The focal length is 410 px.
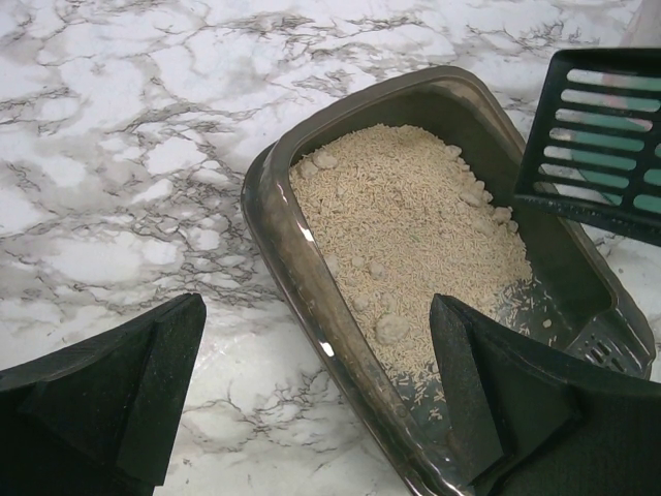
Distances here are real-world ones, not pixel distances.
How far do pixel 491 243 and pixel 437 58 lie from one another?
25.5 centimetres

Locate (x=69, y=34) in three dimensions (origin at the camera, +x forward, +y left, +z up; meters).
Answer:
(0.439, 0.290, 0.240)

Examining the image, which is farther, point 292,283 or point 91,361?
point 292,283

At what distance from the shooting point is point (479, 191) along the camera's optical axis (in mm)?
422

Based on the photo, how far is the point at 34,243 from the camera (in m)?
0.36

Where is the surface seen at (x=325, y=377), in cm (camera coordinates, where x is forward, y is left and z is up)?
(36.5, 0.7, -11.2)

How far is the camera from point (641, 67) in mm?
223

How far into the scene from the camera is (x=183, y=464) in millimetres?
327

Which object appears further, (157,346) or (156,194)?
(156,194)

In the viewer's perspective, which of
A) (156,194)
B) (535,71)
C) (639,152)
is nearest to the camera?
(639,152)

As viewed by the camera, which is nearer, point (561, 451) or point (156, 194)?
point (561, 451)

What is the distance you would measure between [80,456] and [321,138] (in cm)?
34.0

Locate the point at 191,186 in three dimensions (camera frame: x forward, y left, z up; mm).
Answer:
(404, 143, 67)

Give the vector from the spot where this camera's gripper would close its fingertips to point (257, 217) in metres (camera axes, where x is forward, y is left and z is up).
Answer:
(0.175, 0.054, 0.047)

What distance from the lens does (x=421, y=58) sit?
503 millimetres

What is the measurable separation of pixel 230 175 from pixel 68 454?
0.36 metres

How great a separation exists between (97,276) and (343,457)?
0.889 ft

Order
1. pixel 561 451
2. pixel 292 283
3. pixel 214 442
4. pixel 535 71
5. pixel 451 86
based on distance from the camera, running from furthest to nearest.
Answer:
pixel 535 71 → pixel 451 86 → pixel 214 442 → pixel 292 283 → pixel 561 451

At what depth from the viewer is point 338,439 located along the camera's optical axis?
1.149ft

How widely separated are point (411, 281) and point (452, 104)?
174 millimetres

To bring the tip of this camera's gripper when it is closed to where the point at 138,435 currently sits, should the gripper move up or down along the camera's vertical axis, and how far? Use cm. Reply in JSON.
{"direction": "down", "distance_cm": 2.6}

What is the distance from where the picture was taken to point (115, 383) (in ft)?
0.29

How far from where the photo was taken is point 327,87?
1.532 ft

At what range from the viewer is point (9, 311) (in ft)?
1.13

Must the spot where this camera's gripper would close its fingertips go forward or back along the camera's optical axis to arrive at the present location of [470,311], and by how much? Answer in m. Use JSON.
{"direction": "back", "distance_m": 0.027}

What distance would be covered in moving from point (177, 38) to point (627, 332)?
1.772 ft

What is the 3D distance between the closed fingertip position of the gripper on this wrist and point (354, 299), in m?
0.22
